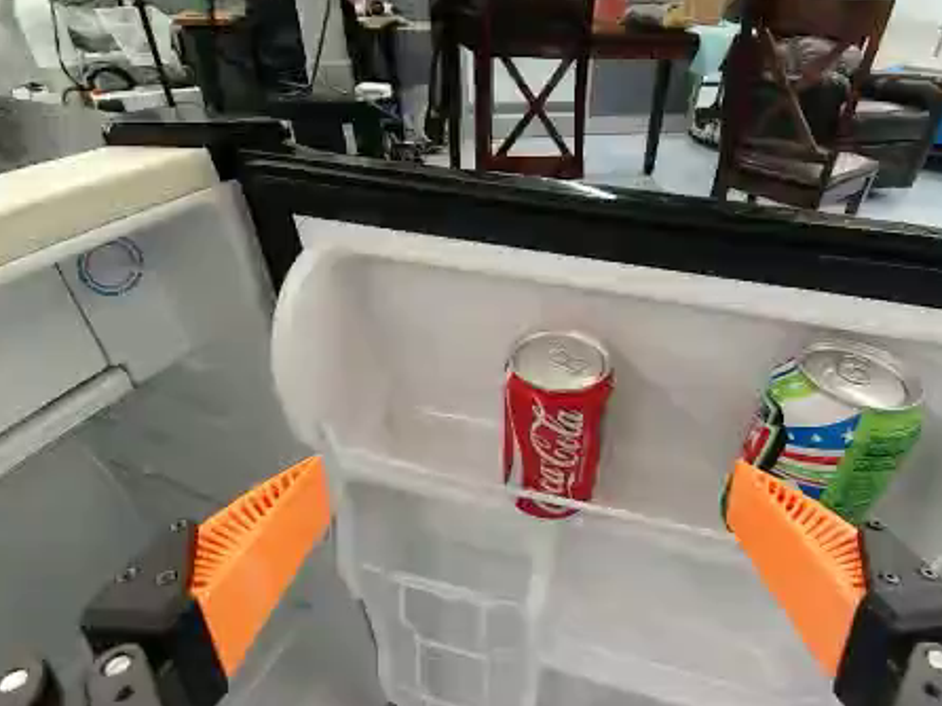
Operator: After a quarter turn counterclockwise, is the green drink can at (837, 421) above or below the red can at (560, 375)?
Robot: above
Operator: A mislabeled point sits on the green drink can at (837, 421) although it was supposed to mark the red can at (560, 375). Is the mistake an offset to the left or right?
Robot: right
